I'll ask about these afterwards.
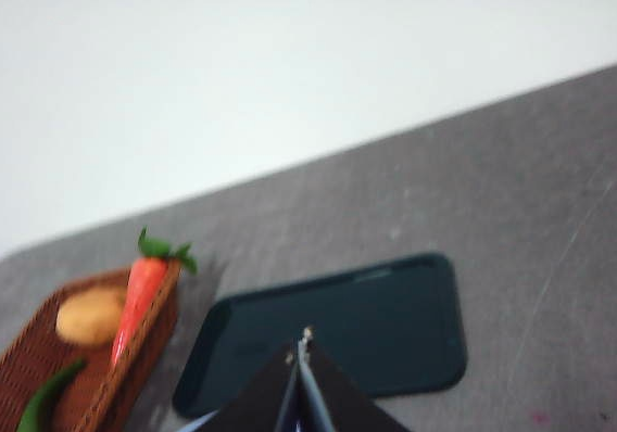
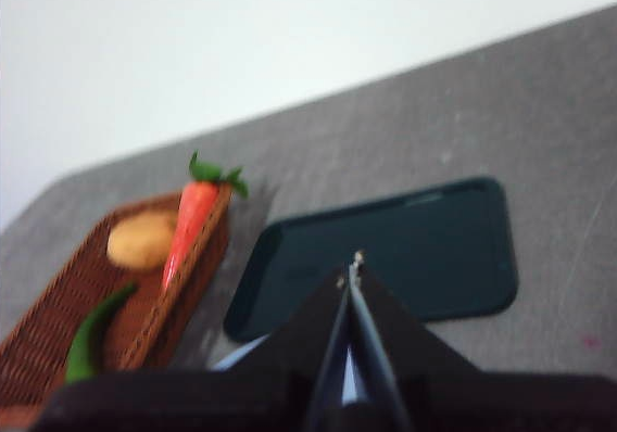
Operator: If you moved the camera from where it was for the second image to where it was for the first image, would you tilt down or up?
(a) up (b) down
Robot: a
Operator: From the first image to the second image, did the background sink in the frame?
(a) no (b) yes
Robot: a
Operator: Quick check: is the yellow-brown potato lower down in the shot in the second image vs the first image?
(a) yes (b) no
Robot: b
